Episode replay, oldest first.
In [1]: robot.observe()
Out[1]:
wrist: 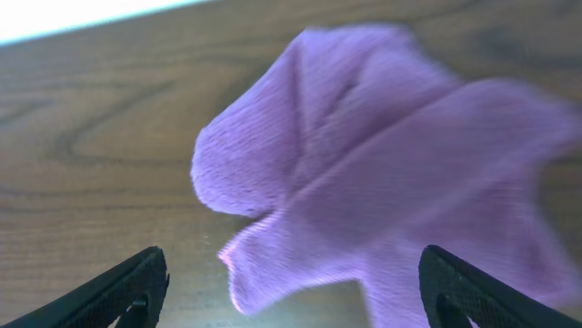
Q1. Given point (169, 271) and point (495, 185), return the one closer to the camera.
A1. Point (495, 185).

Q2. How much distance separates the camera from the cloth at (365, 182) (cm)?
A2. 16.0 cm.

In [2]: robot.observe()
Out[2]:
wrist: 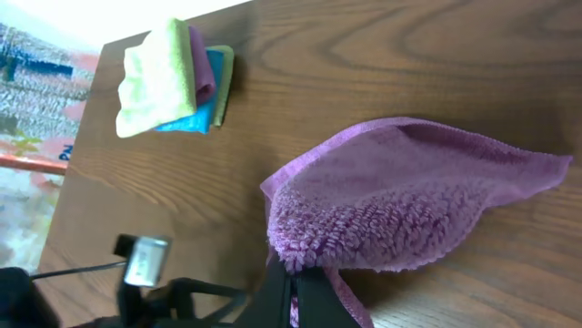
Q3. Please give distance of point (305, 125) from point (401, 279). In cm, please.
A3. 19.3 cm.

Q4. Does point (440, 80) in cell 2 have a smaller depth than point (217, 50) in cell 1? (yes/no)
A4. No.

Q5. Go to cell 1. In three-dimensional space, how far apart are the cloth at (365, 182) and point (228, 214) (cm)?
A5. 8.5 cm.

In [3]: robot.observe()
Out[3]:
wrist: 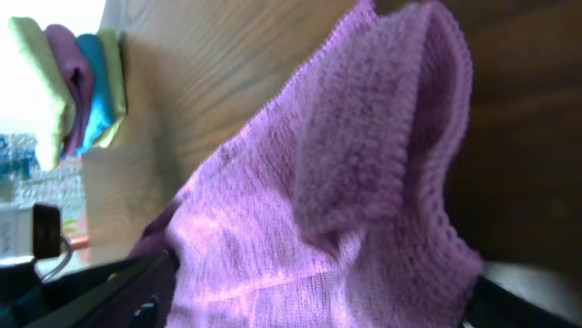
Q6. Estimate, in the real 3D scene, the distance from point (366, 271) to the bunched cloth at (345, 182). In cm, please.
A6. 2.9 cm.

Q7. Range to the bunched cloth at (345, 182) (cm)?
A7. 6.7 cm.

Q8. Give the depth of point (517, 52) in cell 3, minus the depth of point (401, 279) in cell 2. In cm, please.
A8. -18.6 cm.

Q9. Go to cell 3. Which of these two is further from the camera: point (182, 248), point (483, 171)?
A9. Point (182, 248).

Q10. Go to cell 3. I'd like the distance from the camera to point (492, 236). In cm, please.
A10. 8.2 cm.

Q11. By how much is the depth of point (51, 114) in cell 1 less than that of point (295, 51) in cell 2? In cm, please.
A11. 15.9 cm.

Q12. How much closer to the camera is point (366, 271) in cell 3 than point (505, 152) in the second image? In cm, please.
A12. 14.3 cm.

